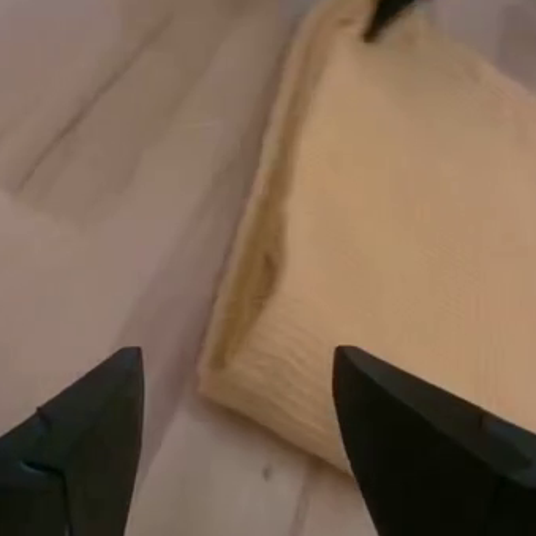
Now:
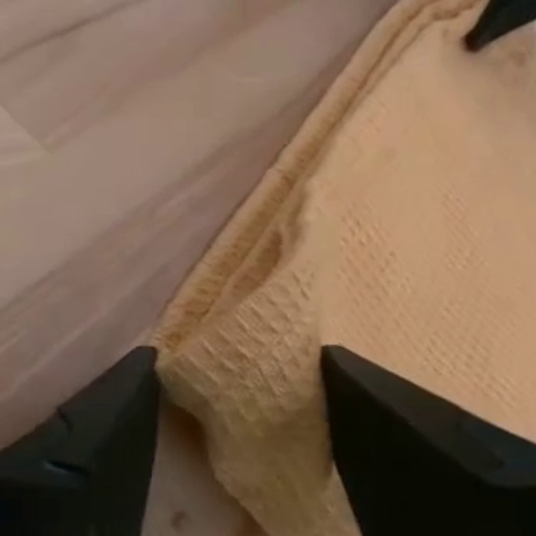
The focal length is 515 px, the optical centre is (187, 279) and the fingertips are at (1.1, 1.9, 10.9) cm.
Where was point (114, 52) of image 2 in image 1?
[105, 137]
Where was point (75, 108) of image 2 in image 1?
[92, 193]
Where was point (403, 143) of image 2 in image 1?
[351, 139]
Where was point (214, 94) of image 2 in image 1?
[191, 144]
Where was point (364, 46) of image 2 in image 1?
[295, 65]
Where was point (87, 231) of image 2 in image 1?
[138, 287]
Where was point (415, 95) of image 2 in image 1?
[347, 96]
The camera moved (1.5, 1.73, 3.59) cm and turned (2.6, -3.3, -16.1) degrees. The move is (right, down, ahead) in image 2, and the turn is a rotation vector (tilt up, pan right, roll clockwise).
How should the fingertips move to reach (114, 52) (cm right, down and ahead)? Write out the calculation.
In image 1: (105, 137)
Lens distortion: small
Without the rotation = (105, 137) rotated by (-2.6, 3.3, 16.1) degrees = (174, 150)
Shift in y = 150 − 52 = 98 px
Pixels from centre = 150 − 279 = -129 px
Depth = (focal length × move down − pixels from centre × move ahead) / shift = (515 × 1.73 − (-129) × 3.59) / 98 = (890.95 − (-463.11)) / 98 = 1354.06 / 98 = 13.8 cm
Right of the camera = (x − centre x) × depth / focal length = (114 − 187) × 13.8 / 515 = -2.0 cm
Down from the camera = (y − centre y) × depth / focal length = (52 − 279) × 13.8 / 515 = -6.1 cm
From the fingertips = (right, down, depth) − fingertips = (-2.0, -6.1, 13.8) − (1.1, 1.9, 10.9) = (-3.1, -8.0, 2.9) cm
Between the fingers? no
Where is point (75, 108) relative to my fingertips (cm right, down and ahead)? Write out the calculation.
In image 1: (92, 193)
Lens distortion: small
Without the rotation = (92, 193) rotated by (-2.6, 3.3, 16.1) degrees = (146, 199)
Shift in y = 199 − 108 = 91 px
Pixels from centre = 199 − 279 = -80 px
Depth = (focal length × move down − pixels from centre × move ahead) / shift = (515 × 1.73 − (-80) × 3.59) / 91 = (890.95 − (-287.2)) / 91 = 1178.15 / 91 = 12.9 cm
Right of the camera = (x − centre x) × depth / focal length = (75 − 187) × 12.9 / 515 = -2.8 cm
Down from the camera = (y − centre y) × depth / focal length = (108 − 279) × 12.9 / 515 = -4.3 cm
From the fingertips = (right, down, depth) − fingertips = (-2.8, -4.3, 12.9) − (1.1, 1.9, 10.9) = (-3.9, -6.2, 2.0) cm
Between the fingers? no
